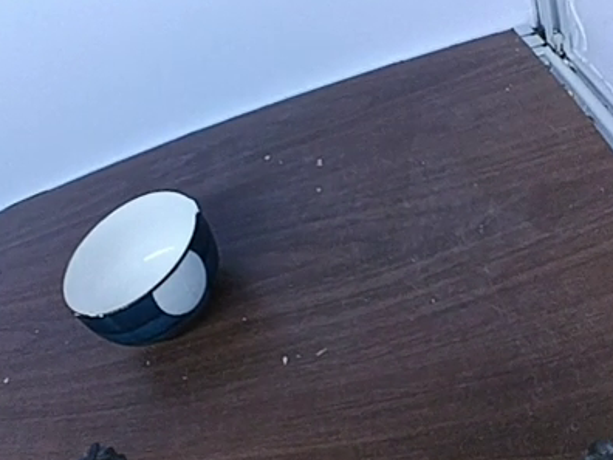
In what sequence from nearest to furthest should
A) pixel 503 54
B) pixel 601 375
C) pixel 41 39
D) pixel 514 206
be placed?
pixel 601 375, pixel 514 206, pixel 503 54, pixel 41 39

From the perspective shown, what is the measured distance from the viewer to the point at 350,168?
1.366 ft

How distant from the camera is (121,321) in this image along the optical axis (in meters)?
0.31

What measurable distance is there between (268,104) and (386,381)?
0.35 metres

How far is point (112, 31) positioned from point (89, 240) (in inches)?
10.23

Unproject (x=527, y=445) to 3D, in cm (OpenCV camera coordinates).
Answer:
(10.3, 10.4, 22.1)

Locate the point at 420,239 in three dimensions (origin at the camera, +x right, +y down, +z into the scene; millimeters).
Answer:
(74, 6, 338)

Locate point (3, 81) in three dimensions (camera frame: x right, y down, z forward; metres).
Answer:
(-0.362, -0.170, 0.537)

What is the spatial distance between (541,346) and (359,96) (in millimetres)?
311

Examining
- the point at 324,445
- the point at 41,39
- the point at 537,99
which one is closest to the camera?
the point at 324,445

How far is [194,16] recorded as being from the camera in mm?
499

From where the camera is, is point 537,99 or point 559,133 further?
point 537,99

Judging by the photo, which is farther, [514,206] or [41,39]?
[41,39]

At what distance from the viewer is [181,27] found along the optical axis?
1.662 feet

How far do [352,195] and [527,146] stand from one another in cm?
13.7

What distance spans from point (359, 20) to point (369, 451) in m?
0.41

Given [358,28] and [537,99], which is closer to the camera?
[537,99]

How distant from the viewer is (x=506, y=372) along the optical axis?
25.2 cm

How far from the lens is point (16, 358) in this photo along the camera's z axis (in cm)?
40.6

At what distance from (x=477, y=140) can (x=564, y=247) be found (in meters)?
0.12

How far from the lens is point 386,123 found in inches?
17.47

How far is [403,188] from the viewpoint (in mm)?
378

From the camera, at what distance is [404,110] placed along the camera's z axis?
446 mm
